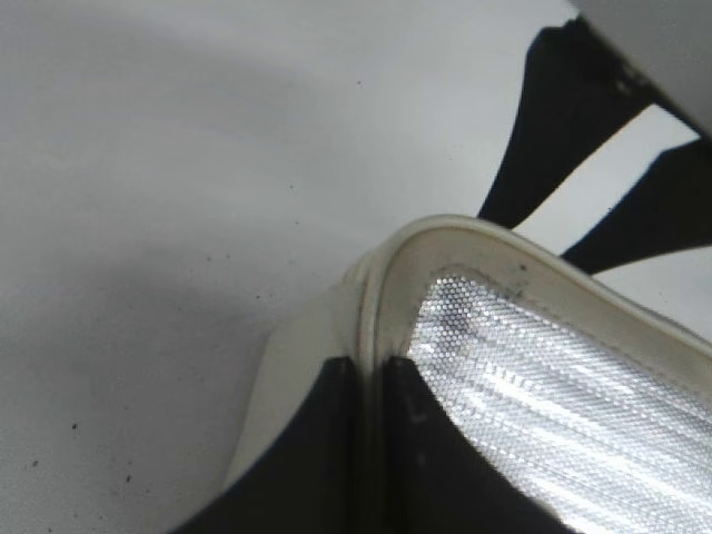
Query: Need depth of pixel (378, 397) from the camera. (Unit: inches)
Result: About 4.2 in
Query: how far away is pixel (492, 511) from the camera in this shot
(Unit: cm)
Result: About 6.7 cm
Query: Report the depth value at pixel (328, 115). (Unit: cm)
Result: About 30.4 cm
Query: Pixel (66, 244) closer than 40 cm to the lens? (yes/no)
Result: Yes
